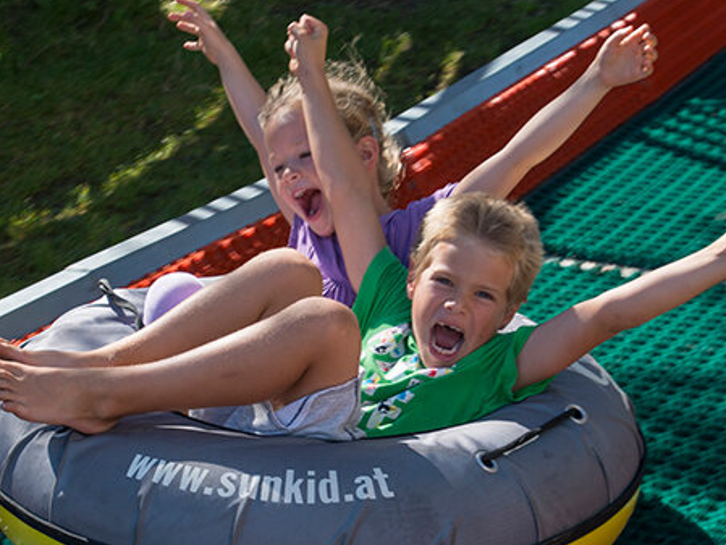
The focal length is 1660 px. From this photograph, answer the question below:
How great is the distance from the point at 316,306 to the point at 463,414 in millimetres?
353

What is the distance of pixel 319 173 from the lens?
3427 mm

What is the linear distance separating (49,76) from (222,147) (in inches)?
40.4

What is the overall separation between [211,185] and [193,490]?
278cm

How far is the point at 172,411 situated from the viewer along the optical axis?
299cm

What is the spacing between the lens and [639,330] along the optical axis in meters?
4.04

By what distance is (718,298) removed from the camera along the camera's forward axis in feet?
13.8

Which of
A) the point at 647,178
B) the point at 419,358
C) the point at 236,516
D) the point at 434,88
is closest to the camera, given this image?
the point at 236,516

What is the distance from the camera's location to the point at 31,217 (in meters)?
5.30

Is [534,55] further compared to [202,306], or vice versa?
[534,55]

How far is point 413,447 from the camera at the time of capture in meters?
2.80

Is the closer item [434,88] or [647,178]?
[647,178]

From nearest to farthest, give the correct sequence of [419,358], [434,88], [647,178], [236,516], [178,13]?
[236,516], [419,358], [178,13], [647,178], [434,88]

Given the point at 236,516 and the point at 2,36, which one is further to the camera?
the point at 2,36

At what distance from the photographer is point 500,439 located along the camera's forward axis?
284 cm

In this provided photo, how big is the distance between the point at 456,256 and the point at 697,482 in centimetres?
76

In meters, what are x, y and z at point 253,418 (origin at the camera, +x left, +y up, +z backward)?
(0.21, -0.28, -3.16)

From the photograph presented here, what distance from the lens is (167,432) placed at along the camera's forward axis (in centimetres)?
290

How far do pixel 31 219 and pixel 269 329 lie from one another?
2.53m

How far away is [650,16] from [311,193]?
2.42m

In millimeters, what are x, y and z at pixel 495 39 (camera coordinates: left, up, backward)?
(-513, 899, -6424)

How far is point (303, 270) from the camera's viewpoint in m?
3.17

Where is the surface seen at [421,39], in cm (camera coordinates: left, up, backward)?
(-23, 91, -649)
